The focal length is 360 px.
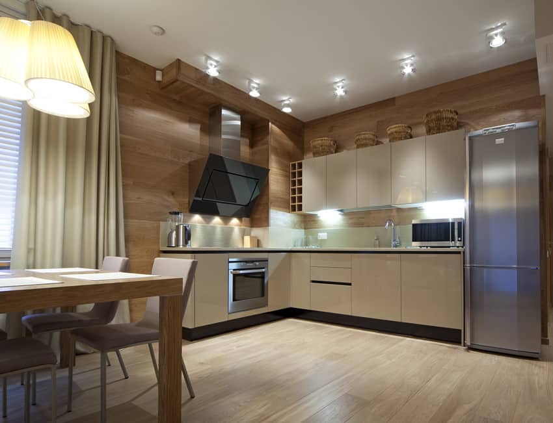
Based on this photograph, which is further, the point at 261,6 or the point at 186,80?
the point at 186,80

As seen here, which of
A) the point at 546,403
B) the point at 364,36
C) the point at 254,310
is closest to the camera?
the point at 546,403

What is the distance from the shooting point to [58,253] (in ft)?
9.11

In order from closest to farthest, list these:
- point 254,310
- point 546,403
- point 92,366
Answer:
point 546,403 < point 92,366 < point 254,310

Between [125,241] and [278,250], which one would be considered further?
[278,250]

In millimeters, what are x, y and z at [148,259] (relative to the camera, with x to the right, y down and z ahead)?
(-1253, 472, 3535)

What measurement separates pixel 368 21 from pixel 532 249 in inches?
88.9

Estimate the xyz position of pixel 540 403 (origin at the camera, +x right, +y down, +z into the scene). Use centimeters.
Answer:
(147, 107, 201)

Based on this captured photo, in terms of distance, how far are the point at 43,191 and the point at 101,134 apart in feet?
2.26

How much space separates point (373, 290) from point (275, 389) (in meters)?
1.83

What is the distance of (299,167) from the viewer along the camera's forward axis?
502 centimetres

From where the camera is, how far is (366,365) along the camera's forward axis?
2.62m

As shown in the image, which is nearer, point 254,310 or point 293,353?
point 293,353

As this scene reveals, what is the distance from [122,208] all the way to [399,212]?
3.02 meters

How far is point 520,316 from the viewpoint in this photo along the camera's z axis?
288cm

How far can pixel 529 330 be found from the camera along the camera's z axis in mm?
2836

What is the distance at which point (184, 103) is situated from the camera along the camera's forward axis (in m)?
4.04

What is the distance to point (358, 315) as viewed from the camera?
3.77 metres

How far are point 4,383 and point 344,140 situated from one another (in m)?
4.22

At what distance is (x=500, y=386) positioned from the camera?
2246mm

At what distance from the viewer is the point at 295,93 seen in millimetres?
4383

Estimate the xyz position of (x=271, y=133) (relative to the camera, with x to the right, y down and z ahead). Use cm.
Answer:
(-6, -102, 473)

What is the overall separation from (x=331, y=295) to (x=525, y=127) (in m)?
2.39
